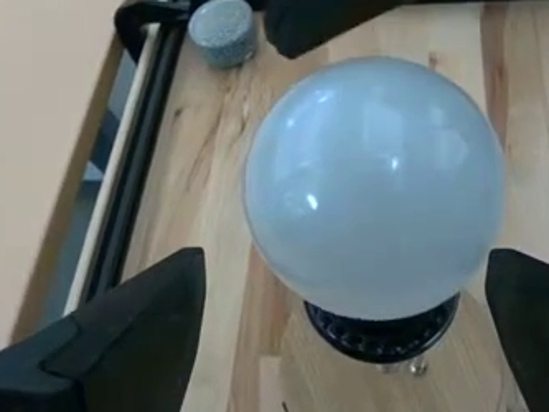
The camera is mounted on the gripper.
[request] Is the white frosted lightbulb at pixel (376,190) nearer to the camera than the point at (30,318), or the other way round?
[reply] The white frosted lightbulb at pixel (376,190), it seems.
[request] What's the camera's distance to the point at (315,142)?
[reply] About 10.9 centimeters from the camera.
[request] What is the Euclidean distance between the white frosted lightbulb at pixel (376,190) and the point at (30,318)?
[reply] Around 41.1 centimeters.
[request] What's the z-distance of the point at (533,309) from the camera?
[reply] The camera is 8.6 centimeters from the point at (533,309).
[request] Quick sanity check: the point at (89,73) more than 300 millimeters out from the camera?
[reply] Yes.
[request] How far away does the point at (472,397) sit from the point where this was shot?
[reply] 32.1 centimeters from the camera.
